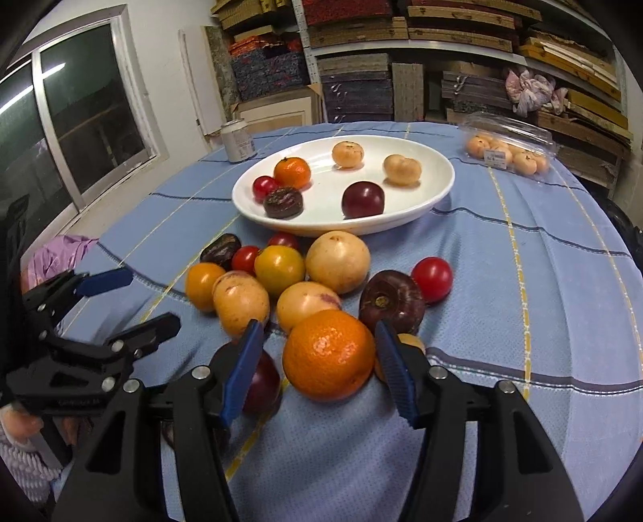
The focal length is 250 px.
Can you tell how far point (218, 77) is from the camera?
It's roughly 119.6 cm from the lens.
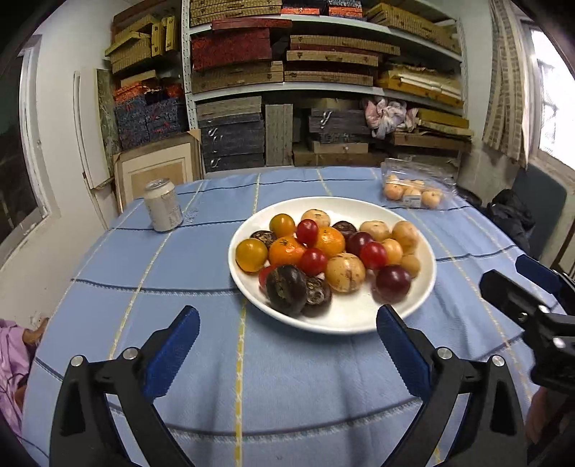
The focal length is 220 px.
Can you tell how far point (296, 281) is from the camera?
It's roughly 18.2 cm from the lens.
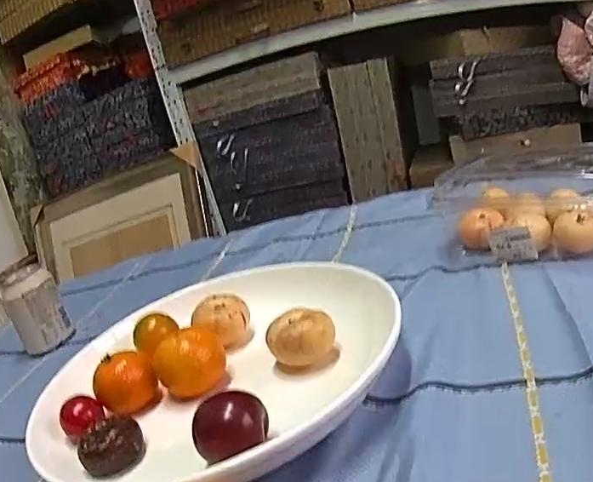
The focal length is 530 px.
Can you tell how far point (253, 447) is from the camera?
It's roughly 23.3 cm from the lens.
